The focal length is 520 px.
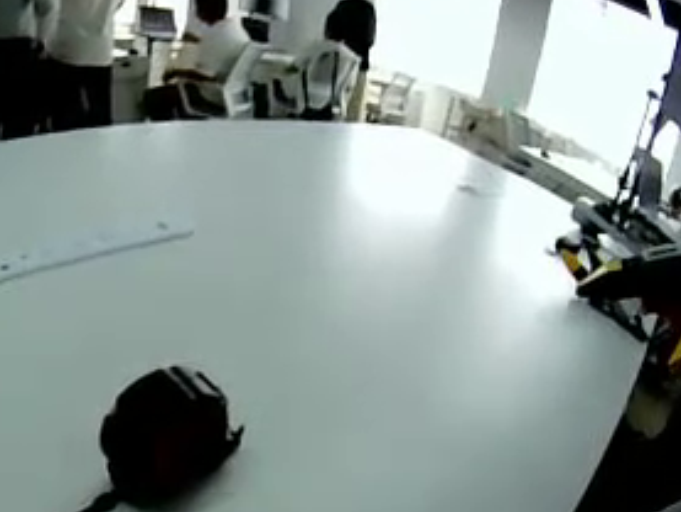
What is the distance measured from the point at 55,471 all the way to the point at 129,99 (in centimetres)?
358.4

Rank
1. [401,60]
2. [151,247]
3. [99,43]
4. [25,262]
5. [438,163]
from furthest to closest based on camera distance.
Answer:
[401,60] → [99,43] → [438,163] → [151,247] → [25,262]

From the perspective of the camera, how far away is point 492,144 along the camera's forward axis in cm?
439.4

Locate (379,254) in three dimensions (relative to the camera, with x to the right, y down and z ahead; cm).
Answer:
(5.7, -0.3, 76.1)

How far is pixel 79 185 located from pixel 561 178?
2.762 metres

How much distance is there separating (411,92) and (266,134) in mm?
4099

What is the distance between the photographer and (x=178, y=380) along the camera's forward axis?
0.988 feet

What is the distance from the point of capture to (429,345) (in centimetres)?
57.1

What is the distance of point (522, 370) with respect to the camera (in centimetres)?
58.8

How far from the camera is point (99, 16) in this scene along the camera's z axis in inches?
98.95

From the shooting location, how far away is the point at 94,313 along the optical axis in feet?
1.523

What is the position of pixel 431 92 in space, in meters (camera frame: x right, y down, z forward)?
(0.969, -1.657, 5.073)

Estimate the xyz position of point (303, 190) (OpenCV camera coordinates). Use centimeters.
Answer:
(-6.2, -11.6, 92.9)

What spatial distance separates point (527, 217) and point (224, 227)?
0.824 m

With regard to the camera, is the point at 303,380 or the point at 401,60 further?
the point at 401,60

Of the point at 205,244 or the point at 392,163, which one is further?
the point at 392,163

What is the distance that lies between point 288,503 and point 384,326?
28.0 centimetres

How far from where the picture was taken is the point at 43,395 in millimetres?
351

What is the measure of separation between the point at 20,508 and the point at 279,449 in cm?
19.5

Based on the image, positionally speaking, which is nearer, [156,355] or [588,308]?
[156,355]

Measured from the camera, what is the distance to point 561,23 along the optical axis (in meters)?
4.334

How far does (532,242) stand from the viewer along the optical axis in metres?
1.069

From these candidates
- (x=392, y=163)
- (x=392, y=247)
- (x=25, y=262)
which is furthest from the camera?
(x=392, y=163)
